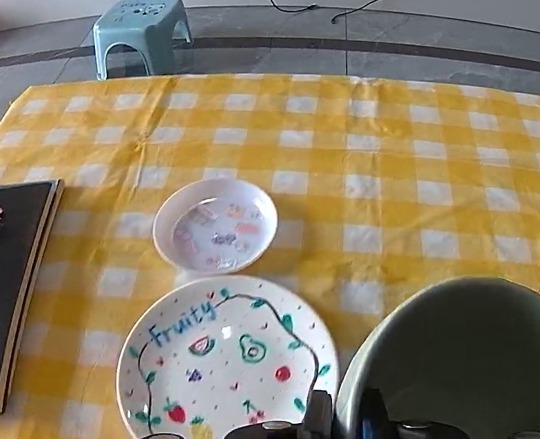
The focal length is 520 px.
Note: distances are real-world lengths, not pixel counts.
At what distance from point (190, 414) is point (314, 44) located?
3.958ft

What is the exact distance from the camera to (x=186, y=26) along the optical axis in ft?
4.26

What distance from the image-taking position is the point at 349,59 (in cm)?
129.4

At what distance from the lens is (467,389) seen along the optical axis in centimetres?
15.9

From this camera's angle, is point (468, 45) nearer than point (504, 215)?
No

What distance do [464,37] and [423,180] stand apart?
1.15 m

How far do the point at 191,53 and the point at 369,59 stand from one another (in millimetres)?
470

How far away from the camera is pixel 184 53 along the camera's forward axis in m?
1.34

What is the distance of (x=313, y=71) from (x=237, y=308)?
100.9cm

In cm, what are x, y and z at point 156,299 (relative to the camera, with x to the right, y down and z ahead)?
(-8.5, 5.7, 37.5)

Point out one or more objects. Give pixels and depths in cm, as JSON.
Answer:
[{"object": "blue stool", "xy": [141, 28], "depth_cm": 116.1}, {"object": "yellow checked tablecloth", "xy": [419, 150], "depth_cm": 46.7}, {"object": "green bowl", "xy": [488, 365], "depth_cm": 15.7}, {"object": "small white plate", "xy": [215, 226], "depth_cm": 41.2}]

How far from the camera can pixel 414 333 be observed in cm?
15.5

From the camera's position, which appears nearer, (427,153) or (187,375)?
(187,375)

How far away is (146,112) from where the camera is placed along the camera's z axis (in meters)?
0.52

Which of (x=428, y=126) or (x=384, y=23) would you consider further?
(x=384, y=23)

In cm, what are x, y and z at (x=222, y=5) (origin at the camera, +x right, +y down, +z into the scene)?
(-16.2, -65.1, 148.7)

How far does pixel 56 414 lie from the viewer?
0.32 metres

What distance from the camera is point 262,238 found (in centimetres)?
40.1
